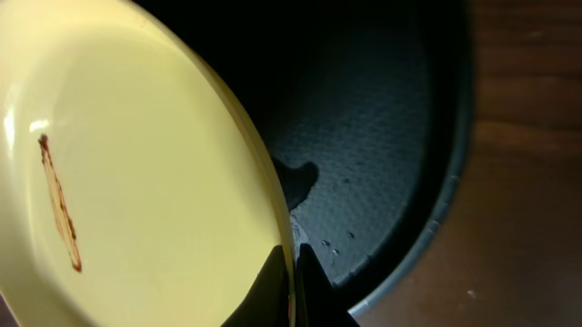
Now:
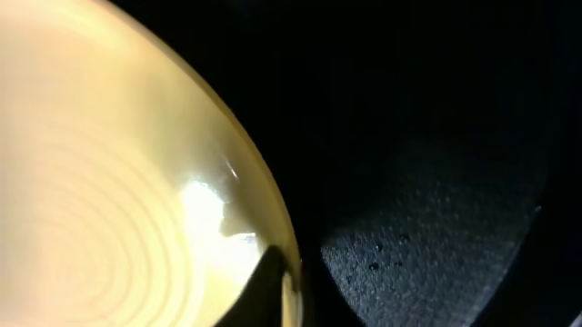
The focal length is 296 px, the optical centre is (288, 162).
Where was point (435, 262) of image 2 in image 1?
[379, 175]
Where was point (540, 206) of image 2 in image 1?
[428, 141]
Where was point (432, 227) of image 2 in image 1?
[376, 156]
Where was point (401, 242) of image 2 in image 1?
[360, 165]
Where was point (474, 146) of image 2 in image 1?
[392, 112]
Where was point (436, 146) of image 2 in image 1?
[373, 113]
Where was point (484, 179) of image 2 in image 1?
[399, 128]
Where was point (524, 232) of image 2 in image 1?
[423, 156]
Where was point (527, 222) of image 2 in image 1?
[424, 150]
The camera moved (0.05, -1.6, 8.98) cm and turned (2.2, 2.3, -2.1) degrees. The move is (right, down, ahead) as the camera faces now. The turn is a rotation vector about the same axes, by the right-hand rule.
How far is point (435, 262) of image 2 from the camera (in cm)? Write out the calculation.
In image 1: (379, 175)
Lens distortion: small
Without the rotation = (379, 175) rotated by (-2.2, -2.3, 2.1) degrees = (366, 189)
Disparity in y = 189 − 262 = -73 px
Pixels from centre = 189 − 162 = 27 px
Depth = (focal length × move down − pixels from centre × move ahead) ÷ disparity = (296 × (-1.6) − 27 × 8.98) ÷ (-73) = (-473.6 − 242.46) ÷ (-73) = -716.06 ÷ (-73) = 9.8 cm
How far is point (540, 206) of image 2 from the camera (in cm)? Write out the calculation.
In image 1: (428, 141)
Lens distortion: small
Without the rotation = (428, 141) rotated by (-2.2, -2.3, 2.1) degrees = (414, 157)
Disparity in x = 414 − 540 = -126 px
Pixels from centre = 414 − 288 = 126 px
Depth = (focal length × move right − pixels from centre × move ahead) ÷ disparity = (296 × 0.05 − 126 × 8.98) ÷ (-126) = (14.8 − 1131.48) ÷ (-126) = -1116.68 ÷ (-126) = 8.9 cm
